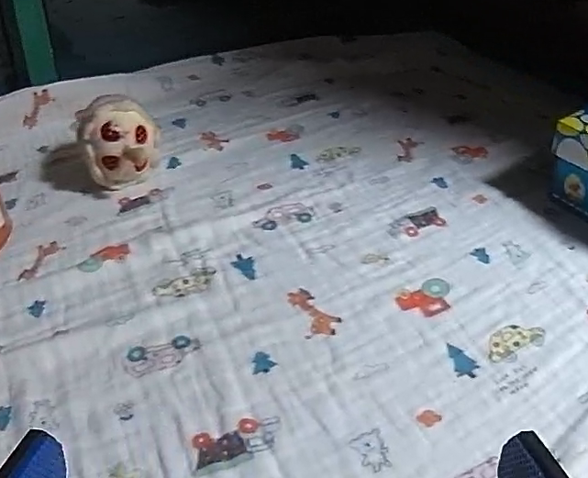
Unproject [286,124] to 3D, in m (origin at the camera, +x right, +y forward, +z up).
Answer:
(-0.008, 0.632, 0.130)

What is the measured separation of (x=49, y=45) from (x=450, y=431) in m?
0.610

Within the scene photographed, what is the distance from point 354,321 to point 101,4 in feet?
1.699

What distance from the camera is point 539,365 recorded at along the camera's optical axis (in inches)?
13.47

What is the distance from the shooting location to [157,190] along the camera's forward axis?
530 millimetres

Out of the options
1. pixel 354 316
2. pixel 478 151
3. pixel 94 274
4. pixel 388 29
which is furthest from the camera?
pixel 388 29

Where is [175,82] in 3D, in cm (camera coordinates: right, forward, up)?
(-15.4, 71.3, 20.7)

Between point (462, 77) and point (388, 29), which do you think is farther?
point (388, 29)

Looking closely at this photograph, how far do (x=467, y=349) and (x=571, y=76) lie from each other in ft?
1.862

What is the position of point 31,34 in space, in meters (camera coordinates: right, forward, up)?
(-0.310, 0.593, 0.249)

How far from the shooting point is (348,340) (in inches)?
14.57

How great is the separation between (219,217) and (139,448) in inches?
9.02

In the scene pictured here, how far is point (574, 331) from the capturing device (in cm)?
36.4

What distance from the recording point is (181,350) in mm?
368

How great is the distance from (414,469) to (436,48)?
69.7cm

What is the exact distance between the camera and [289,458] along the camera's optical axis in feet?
0.983

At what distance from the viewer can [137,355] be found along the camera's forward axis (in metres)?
0.364

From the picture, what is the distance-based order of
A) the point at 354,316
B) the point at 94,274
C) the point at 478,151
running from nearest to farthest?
the point at 354,316, the point at 94,274, the point at 478,151

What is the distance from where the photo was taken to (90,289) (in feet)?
1.376

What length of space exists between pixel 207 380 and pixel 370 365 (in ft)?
0.340

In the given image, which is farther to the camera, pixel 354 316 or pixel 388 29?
pixel 388 29

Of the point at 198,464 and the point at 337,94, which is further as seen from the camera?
the point at 337,94

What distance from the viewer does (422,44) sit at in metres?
0.827
